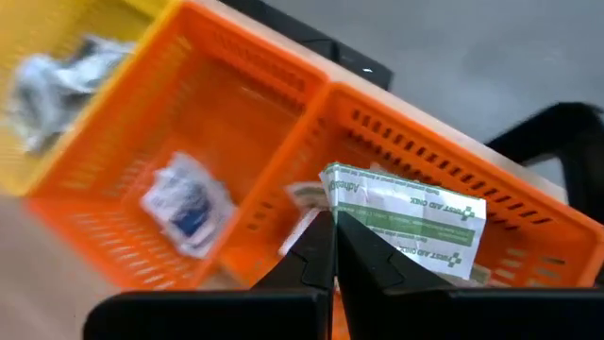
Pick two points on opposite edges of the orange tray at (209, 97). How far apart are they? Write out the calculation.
Real span ≈ 15.4 cm
Opposite edges: (97, 268), (246, 31)
Apparent span = √((246 − 97)² + (268 − 31)²) = 280 px
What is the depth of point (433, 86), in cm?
106.8
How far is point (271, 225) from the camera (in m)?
0.192
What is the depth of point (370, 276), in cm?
6.4
